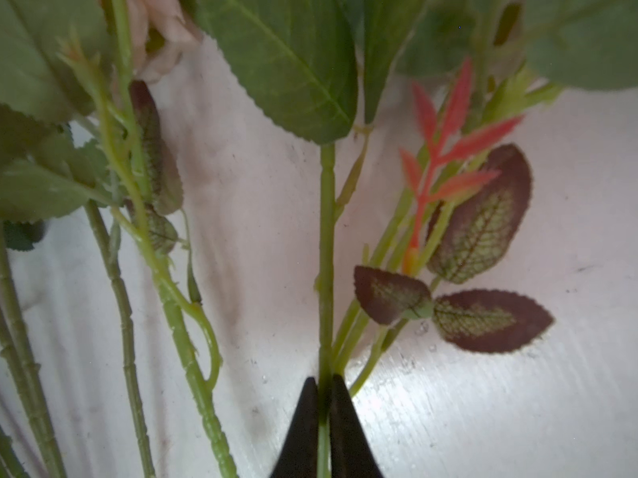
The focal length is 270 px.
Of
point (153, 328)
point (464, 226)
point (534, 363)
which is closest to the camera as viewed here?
point (464, 226)

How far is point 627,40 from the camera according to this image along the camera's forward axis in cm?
5.0

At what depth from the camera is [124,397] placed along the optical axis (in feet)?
0.46

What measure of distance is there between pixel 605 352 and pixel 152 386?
0.634 ft

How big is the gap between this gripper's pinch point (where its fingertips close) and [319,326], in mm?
25

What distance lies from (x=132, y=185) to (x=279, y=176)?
0.165 feet

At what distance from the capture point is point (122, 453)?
14.6 cm

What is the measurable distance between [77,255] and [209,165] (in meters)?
0.09

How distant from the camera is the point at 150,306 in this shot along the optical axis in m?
0.13

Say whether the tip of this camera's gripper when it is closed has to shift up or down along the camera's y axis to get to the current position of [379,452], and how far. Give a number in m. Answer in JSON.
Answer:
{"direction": "down", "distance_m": 0.036}

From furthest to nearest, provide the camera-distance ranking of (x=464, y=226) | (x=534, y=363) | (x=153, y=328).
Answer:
(x=153, y=328), (x=534, y=363), (x=464, y=226)

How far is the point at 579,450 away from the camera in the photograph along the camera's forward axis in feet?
0.32

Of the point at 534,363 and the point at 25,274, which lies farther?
the point at 25,274

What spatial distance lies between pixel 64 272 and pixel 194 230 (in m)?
0.08

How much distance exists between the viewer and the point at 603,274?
0.09m

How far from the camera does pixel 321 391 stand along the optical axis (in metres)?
0.10

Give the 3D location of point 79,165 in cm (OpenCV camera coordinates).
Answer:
(-8.2, -2.4, 9.2)

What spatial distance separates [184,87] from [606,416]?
20.0cm

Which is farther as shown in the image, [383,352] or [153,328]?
[153,328]

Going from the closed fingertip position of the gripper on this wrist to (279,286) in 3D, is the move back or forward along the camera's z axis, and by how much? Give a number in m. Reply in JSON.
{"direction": "forward", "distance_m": 0.022}

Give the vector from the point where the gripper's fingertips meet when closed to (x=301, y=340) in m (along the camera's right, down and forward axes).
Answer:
(-0.007, -0.009, 0.022)

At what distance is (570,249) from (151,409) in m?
0.20

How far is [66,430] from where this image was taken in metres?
0.15

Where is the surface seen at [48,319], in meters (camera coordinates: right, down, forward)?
(-0.148, 0.041, 0.146)

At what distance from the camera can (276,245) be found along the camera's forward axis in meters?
0.11

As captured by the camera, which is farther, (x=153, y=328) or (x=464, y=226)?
(x=153, y=328)

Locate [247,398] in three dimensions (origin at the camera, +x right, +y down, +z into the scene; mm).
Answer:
(-33, 70, 126)
